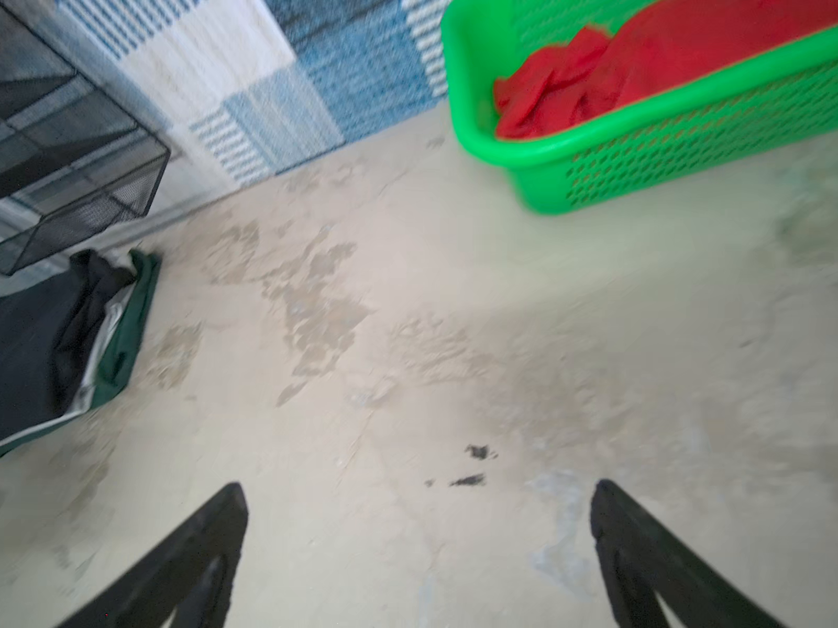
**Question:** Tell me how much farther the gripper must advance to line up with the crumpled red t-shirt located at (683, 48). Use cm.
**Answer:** Roughly 25.2cm

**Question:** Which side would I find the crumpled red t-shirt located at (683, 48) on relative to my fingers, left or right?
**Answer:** Right

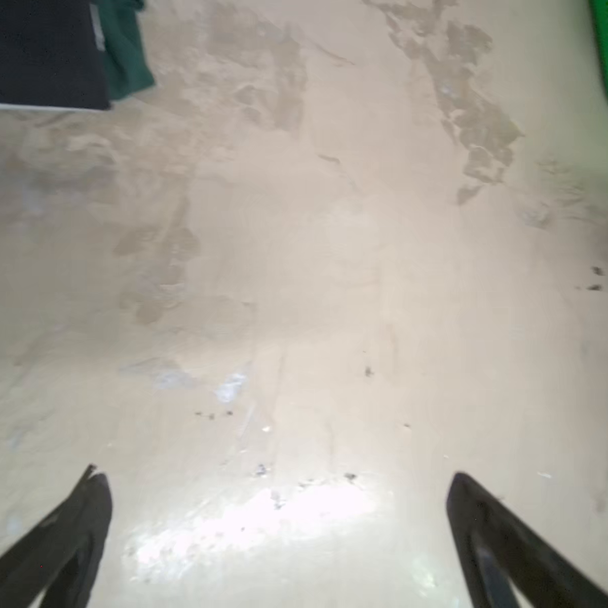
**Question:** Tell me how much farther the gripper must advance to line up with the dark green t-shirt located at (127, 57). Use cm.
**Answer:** Roughly 16.5cm

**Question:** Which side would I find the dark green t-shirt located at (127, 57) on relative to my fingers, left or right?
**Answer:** Left

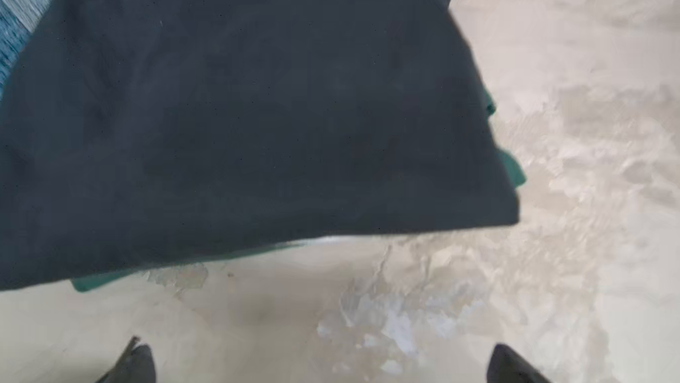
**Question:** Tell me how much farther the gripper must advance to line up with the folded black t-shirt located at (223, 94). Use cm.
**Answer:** Roughly 13.2cm

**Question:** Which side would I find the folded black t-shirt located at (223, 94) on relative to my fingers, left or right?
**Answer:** Left

